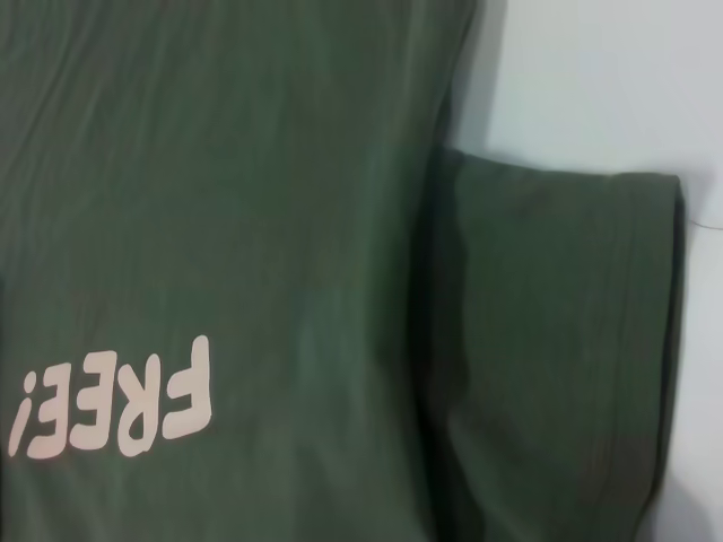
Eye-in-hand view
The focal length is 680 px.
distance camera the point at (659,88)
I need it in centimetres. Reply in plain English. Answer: Seen from the camera, the point at (659,88) lies at a depth of 23.3 centimetres.
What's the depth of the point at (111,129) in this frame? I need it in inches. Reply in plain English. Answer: The distance from the camera to the point at (111,129) is 17.5 inches.
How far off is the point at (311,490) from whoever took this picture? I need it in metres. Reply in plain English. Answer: Looking through the camera, the point at (311,490) is about 0.276 metres away.
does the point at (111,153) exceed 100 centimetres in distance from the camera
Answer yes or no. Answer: no
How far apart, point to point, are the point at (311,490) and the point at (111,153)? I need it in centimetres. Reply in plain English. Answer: Going straight from the point at (311,490) to the point at (111,153) covers 26.9 centimetres.
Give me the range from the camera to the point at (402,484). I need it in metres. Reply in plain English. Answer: Relative to the camera, the point at (402,484) sits at a depth of 0.251 metres.
